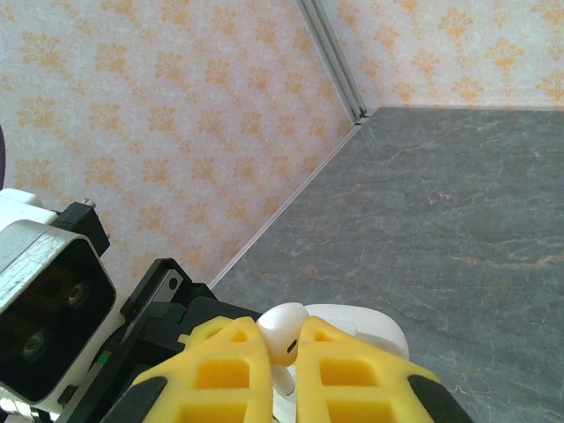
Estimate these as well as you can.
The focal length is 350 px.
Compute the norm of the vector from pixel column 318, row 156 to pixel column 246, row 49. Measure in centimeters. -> About 30.7 cm, straight-line.
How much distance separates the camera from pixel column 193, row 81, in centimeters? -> Looks like 64.8 cm.
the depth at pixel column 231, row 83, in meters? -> I'd say 0.692 m.
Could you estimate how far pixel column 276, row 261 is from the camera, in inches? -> 25.1 in, roughly.
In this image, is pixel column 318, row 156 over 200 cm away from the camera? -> No
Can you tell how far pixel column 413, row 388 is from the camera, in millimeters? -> Depth: 60 mm.
